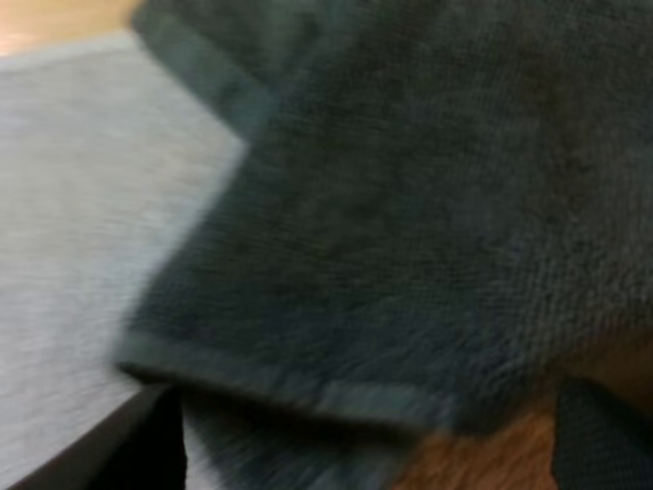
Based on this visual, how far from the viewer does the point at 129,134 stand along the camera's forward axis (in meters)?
0.182

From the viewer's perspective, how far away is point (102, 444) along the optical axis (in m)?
0.083

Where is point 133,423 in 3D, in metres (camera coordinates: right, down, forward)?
(-0.028, 0.024, 0.088)

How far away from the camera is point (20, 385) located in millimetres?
163

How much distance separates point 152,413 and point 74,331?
9.0 cm

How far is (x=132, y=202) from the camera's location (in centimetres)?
17.6

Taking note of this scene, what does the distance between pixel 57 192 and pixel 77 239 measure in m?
0.015

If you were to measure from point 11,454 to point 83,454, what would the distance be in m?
0.095

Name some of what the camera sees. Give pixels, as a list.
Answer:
- towel (408,204)

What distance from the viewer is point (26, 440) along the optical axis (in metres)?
0.162

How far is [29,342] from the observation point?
6.52 inches

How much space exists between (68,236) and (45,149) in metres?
0.028

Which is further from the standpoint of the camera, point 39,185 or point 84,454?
point 39,185

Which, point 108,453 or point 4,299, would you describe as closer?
point 108,453

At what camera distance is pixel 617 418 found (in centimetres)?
10.8

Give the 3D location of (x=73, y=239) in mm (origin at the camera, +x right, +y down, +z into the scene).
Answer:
(-73, -4, 176)

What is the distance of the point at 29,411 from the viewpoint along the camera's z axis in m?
0.160

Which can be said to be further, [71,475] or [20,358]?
[20,358]
